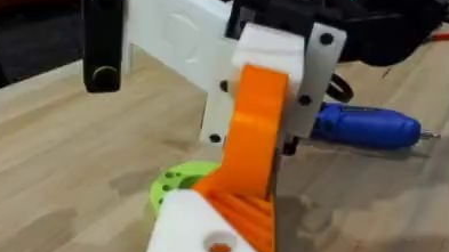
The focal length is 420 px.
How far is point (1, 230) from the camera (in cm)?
36.5
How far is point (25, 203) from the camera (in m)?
0.395
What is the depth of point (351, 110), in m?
0.490
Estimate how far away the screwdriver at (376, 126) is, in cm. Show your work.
Physical size ≈ 4.7 cm
Edge pixels: (374, 148), (379, 109)
Size in the image = √((379 - 374)² + (148 - 109)²) = 39 px
Distance = focal length × physical size / size in the image = 420 × 4.7 / 39 = 50.6 cm
